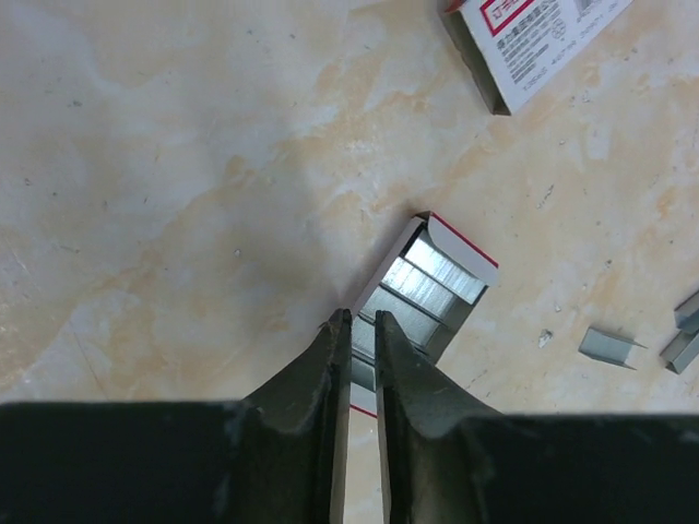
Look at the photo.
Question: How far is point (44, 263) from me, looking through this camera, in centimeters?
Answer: 12.8 centimeters.

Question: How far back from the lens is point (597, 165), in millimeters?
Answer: 189 millimeters.

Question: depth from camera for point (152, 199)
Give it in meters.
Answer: 0.133 meters.

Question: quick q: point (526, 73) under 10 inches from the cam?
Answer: Yes.

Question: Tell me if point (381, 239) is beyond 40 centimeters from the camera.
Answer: No.

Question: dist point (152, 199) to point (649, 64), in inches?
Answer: 7.6 inches.

